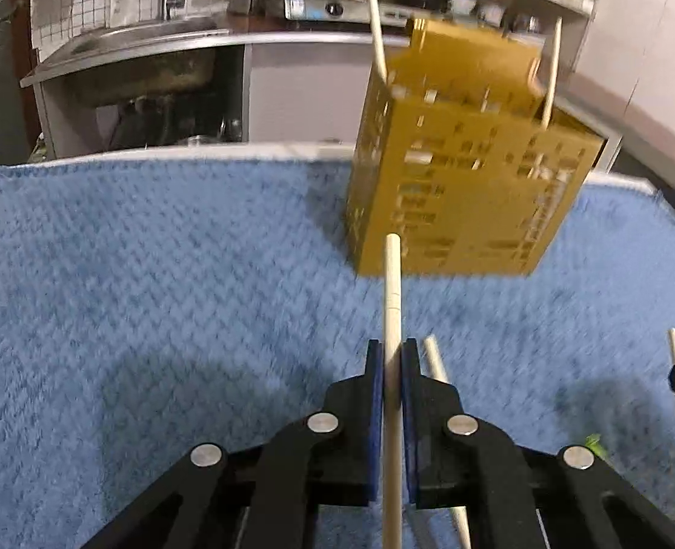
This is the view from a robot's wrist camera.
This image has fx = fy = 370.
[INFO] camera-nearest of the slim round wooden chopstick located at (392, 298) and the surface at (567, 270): The slim round wooden chopstick located at (392, 298).
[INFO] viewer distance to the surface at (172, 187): 31.0 centimetres.
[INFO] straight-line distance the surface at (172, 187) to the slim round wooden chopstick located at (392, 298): 25.9 centimetres.
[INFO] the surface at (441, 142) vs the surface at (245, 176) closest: The surface at (441, 142).
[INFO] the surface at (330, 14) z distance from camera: 87.0 centimetres.
